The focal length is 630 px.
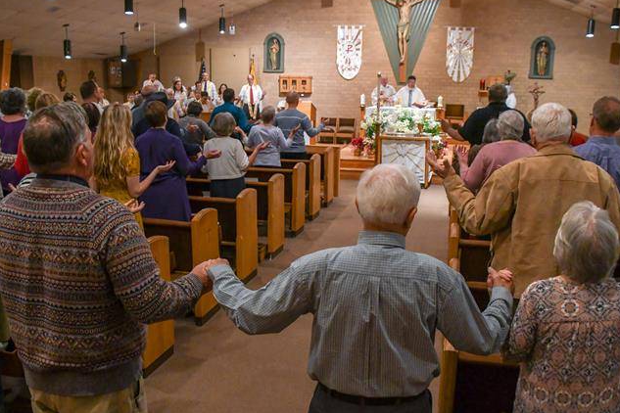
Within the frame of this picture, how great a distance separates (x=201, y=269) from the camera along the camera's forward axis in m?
1.92

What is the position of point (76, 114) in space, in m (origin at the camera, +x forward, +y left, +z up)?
(1.84, 0.67, 0.26)

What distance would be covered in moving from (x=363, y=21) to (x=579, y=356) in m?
14.4

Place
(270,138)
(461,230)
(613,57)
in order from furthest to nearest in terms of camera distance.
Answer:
(613,57) > (270,138) > (461,230)

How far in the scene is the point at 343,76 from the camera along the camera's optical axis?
1565cm

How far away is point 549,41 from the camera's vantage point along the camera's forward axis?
47.3 feet

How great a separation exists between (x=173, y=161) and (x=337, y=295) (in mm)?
2669

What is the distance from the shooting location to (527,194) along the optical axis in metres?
2.49

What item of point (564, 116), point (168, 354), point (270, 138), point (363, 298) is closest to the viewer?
point (363, 298)

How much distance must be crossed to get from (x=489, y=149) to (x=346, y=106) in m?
12.6

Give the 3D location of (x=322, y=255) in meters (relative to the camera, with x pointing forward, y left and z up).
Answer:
(1.68, -0.03, -0.13)

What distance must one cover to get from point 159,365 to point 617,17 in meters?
9.94

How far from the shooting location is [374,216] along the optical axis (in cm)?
163

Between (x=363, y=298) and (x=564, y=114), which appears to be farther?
(x=564, y=114)

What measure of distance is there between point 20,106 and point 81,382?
3134 mm

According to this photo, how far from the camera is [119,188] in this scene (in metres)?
3.63

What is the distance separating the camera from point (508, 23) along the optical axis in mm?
14556

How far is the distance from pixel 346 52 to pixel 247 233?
36.6 ft

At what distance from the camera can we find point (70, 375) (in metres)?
1.82

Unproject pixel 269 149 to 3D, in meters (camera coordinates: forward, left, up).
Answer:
(6.67, 0.42, 0.60)

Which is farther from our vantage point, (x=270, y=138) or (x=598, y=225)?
(x=270, y=138)

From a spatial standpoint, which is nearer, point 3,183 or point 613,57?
point 3,183

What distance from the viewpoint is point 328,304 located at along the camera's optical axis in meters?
1.64
